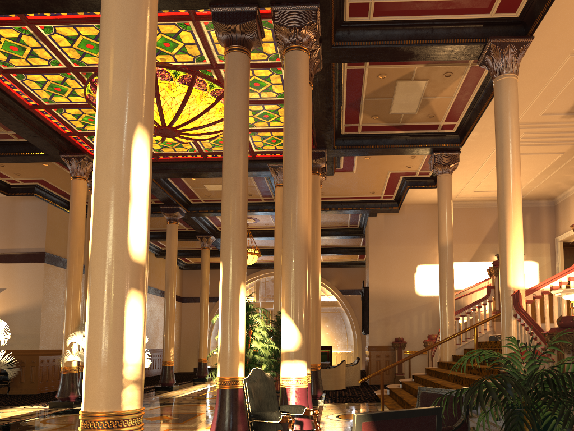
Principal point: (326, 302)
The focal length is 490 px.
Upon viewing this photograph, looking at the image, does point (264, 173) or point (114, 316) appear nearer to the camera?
point (114, 316)

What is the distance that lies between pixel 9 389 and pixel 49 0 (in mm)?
11295

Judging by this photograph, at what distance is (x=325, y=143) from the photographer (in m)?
11.1

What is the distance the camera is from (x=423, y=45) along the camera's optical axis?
7.51 meters

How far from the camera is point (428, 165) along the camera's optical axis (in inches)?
525

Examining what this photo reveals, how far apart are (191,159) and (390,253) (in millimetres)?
7690

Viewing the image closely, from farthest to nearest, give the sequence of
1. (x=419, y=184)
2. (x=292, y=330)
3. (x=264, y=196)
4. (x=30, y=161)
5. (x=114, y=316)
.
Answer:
(x=264, y=196)
(x=419, y=184)
(x=30, y=161)
(x=292, y=330)
(x=114, y=316)

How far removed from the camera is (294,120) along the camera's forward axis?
21.5 feet

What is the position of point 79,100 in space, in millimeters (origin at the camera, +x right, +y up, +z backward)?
(-4882, 3971, -9579)

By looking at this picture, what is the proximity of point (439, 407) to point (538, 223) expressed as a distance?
15860 millimetres

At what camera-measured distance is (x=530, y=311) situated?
23.6ft

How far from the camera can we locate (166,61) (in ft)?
27.3

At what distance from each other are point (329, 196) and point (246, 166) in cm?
947

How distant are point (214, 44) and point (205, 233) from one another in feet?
39.8

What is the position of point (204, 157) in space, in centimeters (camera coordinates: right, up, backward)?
(-312, 368, -1239)

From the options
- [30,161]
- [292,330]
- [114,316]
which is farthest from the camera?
[30,161]

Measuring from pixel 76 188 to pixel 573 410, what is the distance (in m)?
11.9

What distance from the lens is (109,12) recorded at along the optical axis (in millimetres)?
3085

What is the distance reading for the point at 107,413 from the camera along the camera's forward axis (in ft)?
9.32

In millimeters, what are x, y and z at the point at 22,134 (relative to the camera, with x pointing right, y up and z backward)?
(-6531, 3586, -10414)

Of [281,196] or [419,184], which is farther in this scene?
[419,184]

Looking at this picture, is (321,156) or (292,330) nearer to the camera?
(292,330)

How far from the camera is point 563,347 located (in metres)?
5.29
